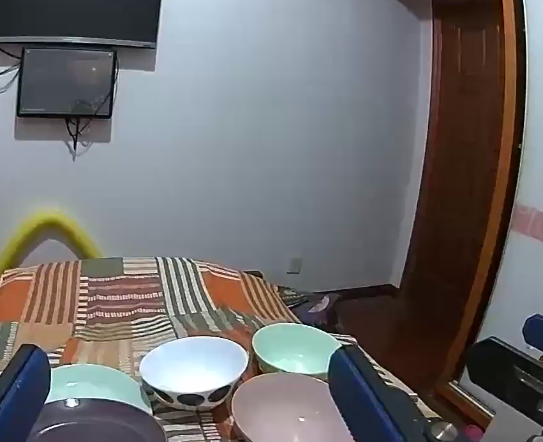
**Question:** In terms of distance from the camera, does the spot at pixel (407,95) exceed the spot at pixel (120,111)?
**Answer:** yes

**Question:** depth of the spot at pixel (452,15)
**Answer:** 2.1 metres

**Question:** i need the depth for the spot at pixel (401,286)
**Answer:** 2.6 metres

**Question:** Estimate depth: the spot at pixel (226,355).
**Answer:** 0.5 metres

**Question:** How far are the spot at pixel (401,286) and the spot at pixel (120,111) from each other?
**Answer:** 2.1 metres

**Question:** Find the difference in distance from the camera, the spot at pixel (128,92) versus the spot at pixel (87,372).
**Answer:** 1.1 metres

